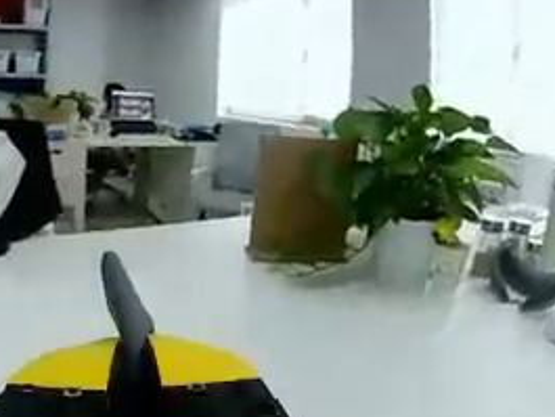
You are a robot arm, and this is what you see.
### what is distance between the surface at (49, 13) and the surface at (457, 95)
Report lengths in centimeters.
427.8

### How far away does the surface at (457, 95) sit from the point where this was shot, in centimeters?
238.8

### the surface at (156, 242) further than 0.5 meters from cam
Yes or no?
Yes.

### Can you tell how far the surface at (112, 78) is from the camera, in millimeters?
4737

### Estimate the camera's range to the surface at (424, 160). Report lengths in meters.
0.787

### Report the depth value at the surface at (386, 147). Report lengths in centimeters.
78.0

